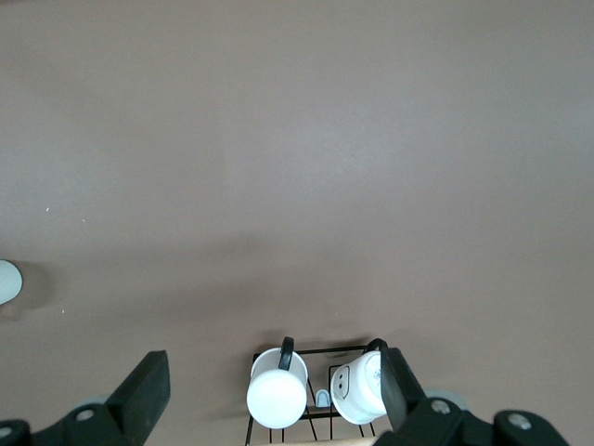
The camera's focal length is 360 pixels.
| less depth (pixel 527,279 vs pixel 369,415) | pixel 369,415 |
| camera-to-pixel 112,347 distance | 65.4 cm |
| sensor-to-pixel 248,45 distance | 59.6 cm |
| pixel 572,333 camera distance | 67.3 cm |
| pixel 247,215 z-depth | 63.1 cm |
